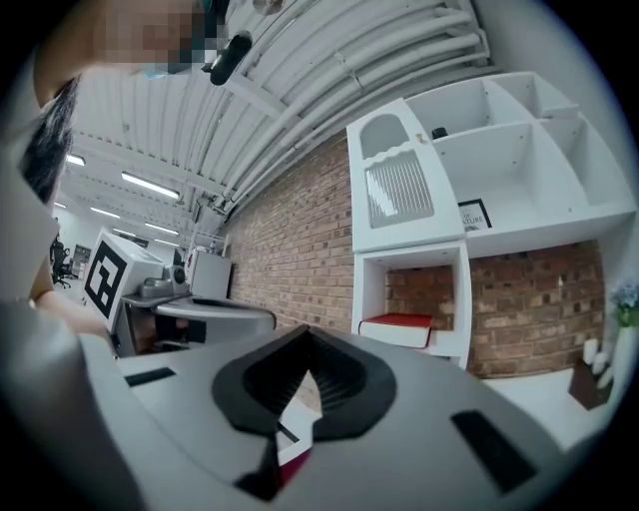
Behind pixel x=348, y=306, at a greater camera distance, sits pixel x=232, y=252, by 1.577 m.
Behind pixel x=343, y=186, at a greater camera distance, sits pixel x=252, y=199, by 1.295 m.
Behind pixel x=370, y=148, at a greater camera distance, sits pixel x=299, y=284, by 0.572 m.
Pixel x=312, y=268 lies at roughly 1.000 m from the camera.
